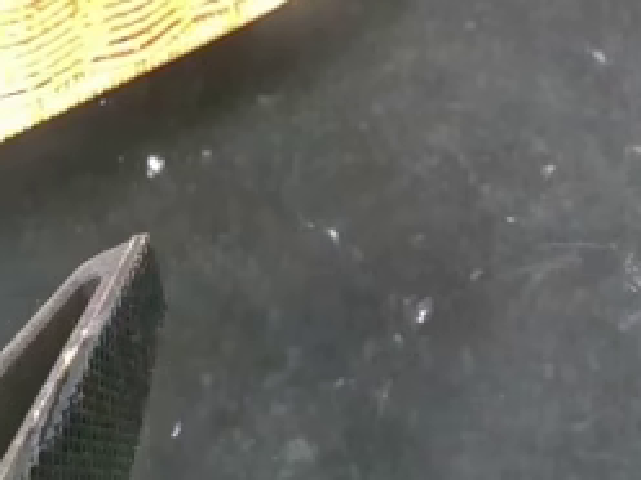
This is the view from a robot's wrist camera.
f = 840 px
Would you say pixel (368, 362) sits under 50cm away from the camera? Reply YES or NO. -> YES.
closer one? pixel (621, 68) / pixel (223, 445) -> Pixel (223, 445).
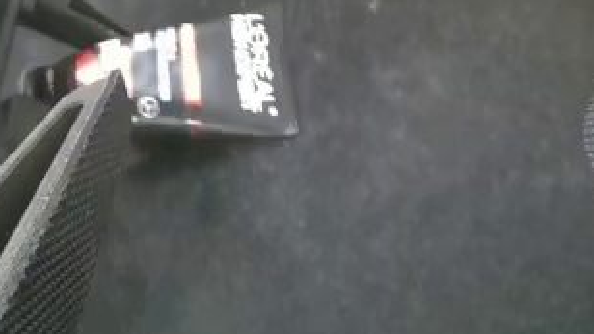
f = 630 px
Would you say pixel (421, 22) sits under 50cm away from the camera? Reply YES or NO. -> YES.
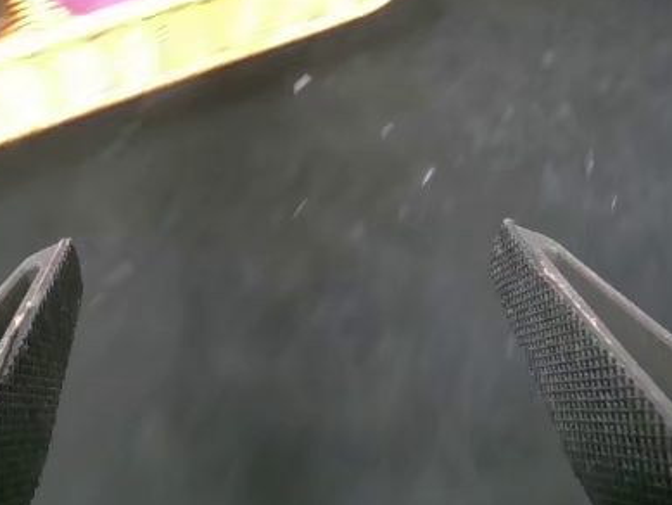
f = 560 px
Would you say pixel (565, 469) sits under 13cm away from the camera? Reply YES or NO. -> NO.
